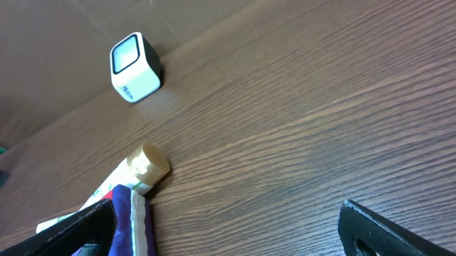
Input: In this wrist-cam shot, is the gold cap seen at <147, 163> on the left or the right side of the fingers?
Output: left
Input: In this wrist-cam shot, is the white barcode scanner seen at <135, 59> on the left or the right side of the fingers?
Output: left
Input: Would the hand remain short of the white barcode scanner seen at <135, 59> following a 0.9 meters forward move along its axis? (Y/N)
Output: N
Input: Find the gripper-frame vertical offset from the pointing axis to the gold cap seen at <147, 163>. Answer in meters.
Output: 0.078 meters down
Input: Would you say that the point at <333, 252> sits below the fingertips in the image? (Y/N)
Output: Y
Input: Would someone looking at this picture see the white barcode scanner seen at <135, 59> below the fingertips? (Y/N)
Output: N
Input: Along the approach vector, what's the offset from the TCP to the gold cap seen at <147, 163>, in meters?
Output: approx. 0.153 meters
